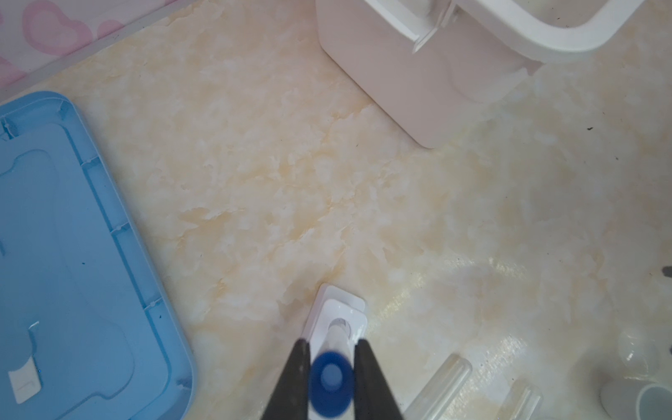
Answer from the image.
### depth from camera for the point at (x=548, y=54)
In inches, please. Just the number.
5.4

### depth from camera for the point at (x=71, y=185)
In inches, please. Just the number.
10.5

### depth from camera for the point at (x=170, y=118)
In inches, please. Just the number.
11.7

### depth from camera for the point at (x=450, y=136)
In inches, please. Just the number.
10.9

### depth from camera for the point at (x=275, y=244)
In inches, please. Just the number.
10.8

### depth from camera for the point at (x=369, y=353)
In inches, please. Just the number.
3.4

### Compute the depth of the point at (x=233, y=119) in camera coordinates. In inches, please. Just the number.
11.9

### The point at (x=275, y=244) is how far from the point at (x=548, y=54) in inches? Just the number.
9.3

